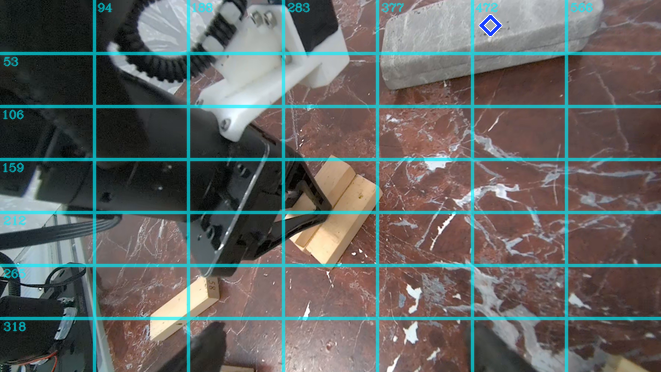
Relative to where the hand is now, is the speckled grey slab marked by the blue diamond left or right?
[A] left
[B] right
B
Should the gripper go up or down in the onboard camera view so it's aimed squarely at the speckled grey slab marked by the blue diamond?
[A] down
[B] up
B
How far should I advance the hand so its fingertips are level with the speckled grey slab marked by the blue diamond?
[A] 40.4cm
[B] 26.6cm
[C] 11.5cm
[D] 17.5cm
D
